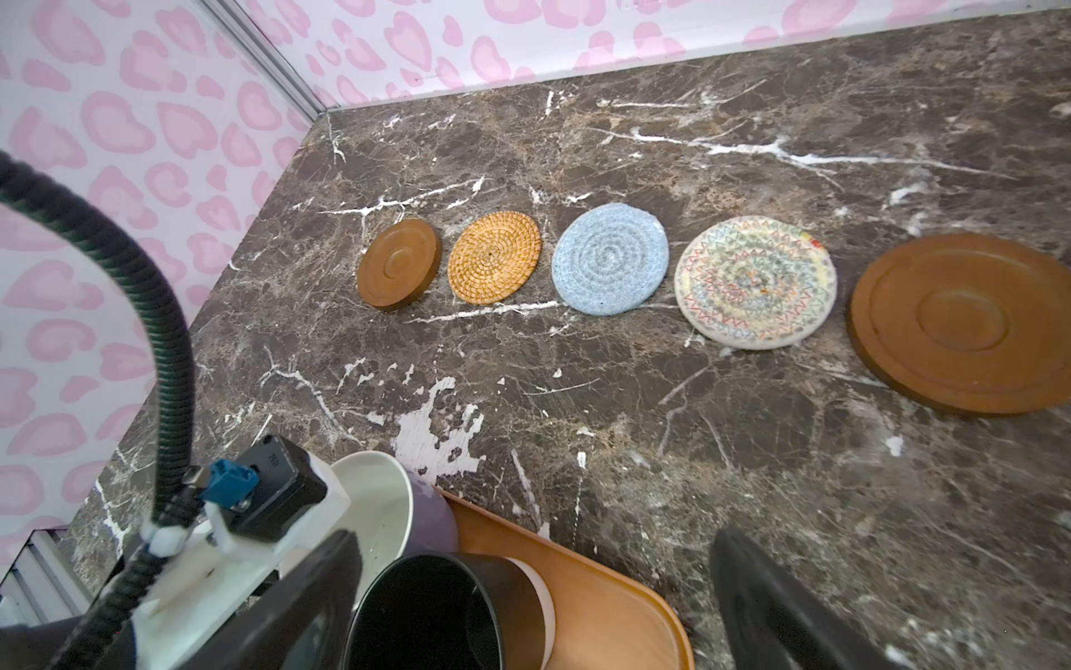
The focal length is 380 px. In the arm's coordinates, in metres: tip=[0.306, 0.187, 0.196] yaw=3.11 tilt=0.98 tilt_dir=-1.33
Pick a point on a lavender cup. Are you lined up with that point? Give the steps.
Lavender cup: pixel (431, 522)
Spot straight below the gripper: (634, 540)
Error right in the picture ~ -0.120 m
Error up in the picture ~ 0.010 m
Picture right, in the arm's axes = (cos(yaw), sin(yaw)) = (cos(3.11), sin(3.11)) = (-1.000, 0.032)
Picture up, in the arm's axes = (-sin(yaw), cos(yaw)) = (-0.032, -1.000)
Move = error right * picture right + error up * picture up = -0.120 * (-1.000, 0.032) + 0.010 * (-0.032, -1.000) = (0.120, -0.014) m
New position = tip + move = (0.306, 0.187) + (0.120, -0.014) = (0.426, 0.173) m
Distance to move = sqrt(0.120**2 + (-0.014)**2) = 0.121 m
Lined up (within 0.02 m)? 0.121 >= 0.02, so no
